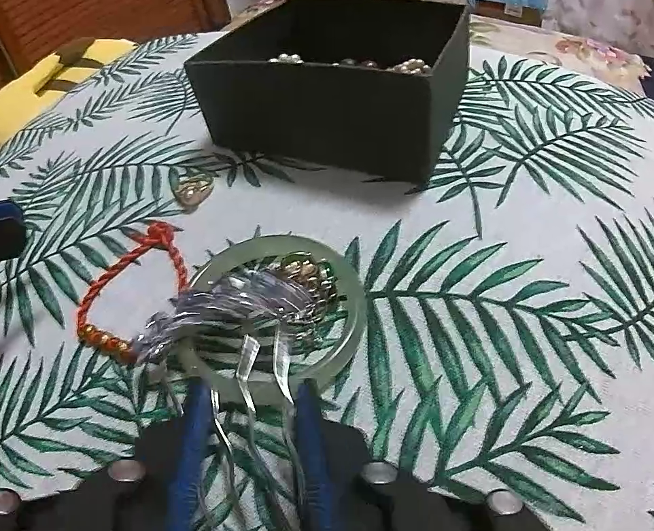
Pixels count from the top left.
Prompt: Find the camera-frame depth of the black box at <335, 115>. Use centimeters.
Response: 18.3 cm.

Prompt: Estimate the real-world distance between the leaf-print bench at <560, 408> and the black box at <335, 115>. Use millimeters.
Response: 150 mm.

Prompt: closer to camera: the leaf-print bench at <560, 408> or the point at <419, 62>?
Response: The leaf-print bench at <560, 408>.

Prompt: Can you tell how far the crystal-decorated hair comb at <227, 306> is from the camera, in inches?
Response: 5.6 in.

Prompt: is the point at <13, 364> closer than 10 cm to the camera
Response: No.

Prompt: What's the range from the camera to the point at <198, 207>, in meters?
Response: 0.201 m.

